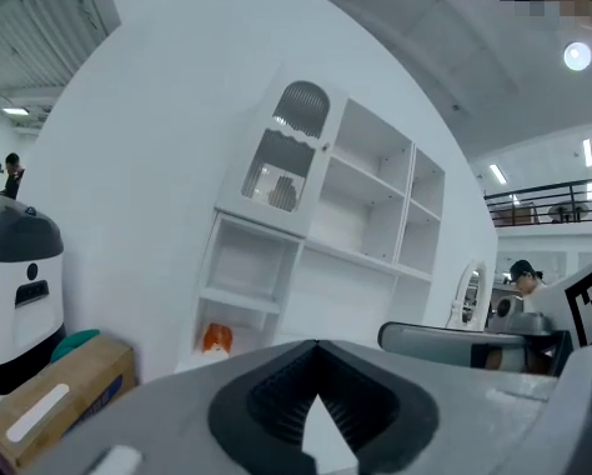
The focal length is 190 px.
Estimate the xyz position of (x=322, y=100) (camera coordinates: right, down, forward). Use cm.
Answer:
(9.4, -52.8, 63.6)

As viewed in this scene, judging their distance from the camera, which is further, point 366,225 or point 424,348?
point 366,225

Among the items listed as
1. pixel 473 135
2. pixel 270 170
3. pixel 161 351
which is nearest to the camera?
pixel 270 170

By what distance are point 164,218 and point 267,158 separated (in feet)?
1.584

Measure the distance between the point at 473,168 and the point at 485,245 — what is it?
184.06 inches

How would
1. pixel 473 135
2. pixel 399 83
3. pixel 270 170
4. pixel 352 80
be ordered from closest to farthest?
1. pixel 270 170
2. pixel 352 80
3. pixel 399 83
4. pixel 473 135

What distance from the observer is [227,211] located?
531mm

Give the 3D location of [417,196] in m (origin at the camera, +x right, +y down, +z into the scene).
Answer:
(0.702, -0.245, 0.960)

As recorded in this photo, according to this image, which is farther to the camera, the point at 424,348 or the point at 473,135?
the point at 473,135

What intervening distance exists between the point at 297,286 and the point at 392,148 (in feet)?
2.748

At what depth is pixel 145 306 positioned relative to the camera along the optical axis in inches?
25.00

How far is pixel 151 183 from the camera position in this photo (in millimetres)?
676

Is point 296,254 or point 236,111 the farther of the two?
point 236,111

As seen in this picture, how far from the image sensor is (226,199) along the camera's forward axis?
528mm

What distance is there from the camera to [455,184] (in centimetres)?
119.6

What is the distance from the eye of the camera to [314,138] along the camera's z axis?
0.606m

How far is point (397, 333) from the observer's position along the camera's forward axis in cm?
11.8

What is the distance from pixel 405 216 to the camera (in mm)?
723

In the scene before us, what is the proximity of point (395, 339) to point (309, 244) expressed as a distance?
1.828 feet

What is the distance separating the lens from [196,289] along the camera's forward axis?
505 millimetres

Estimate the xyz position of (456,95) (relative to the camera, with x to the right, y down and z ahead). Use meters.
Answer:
(3.498, -3.280, 2.814)

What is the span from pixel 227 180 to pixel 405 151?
2.653 feet

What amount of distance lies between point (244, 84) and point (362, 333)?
1429 millimetres
